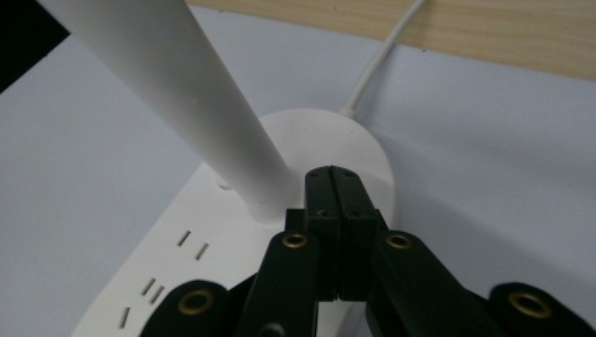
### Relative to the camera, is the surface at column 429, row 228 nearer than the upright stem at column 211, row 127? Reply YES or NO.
NO.

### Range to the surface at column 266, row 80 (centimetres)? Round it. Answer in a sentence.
The range from the camera to the surface at column 266, row 80 is 22 centimetres.

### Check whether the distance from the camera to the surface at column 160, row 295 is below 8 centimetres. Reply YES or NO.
NO.

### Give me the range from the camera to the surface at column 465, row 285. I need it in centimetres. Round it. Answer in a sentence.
Along the camera's viewing axis, the surface at column 465, row 285 is 12 centimetres out.

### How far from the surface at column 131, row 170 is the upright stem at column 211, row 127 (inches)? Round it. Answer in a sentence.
The distance separating the upright stem at column 211, row 127 and the surface at column 131, row 170 is roughly 6 inches.

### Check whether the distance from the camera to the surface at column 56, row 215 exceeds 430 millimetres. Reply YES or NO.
NO.

